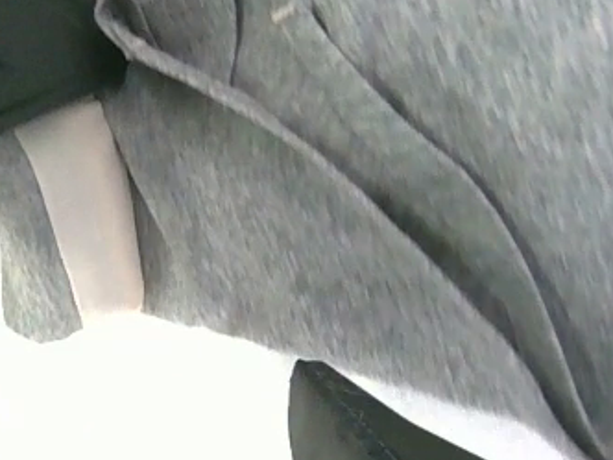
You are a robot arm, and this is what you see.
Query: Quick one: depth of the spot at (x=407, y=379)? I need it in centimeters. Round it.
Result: 17 cm.
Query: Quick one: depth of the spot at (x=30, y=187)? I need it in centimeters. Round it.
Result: 16 cm.
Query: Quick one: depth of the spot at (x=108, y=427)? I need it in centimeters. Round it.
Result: 25 cm.
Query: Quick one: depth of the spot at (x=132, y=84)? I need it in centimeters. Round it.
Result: 18 cm.
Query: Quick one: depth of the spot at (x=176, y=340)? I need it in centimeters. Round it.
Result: 21 cm.
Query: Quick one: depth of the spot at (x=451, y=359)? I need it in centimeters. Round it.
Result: 16 cm.
